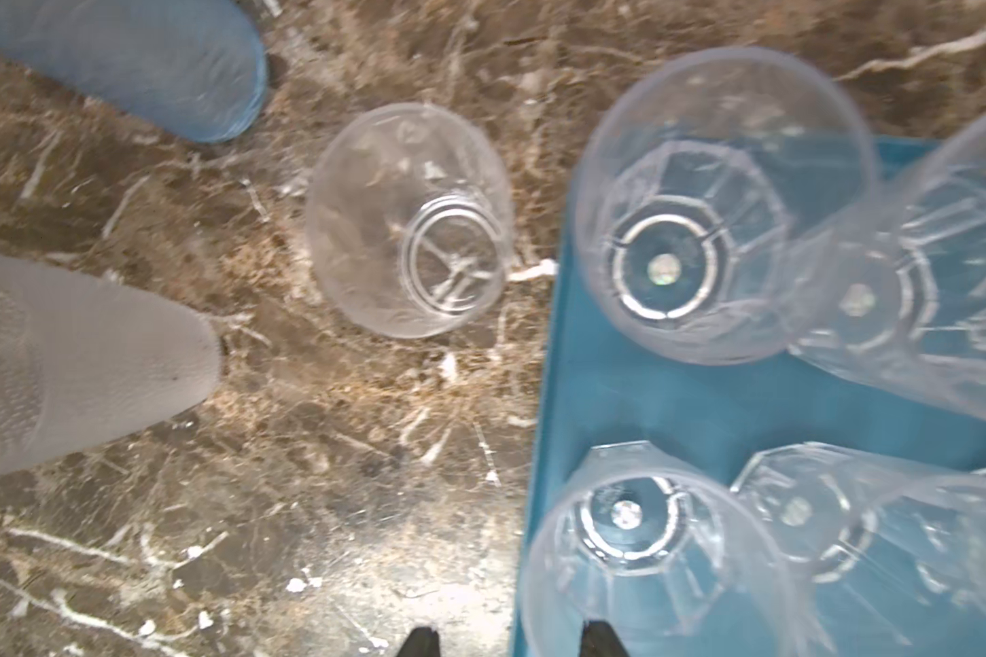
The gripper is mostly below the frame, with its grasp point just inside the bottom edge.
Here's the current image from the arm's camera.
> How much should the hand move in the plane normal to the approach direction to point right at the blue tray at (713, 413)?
98mm to the right; 22mm down
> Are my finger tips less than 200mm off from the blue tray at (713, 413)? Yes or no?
yes
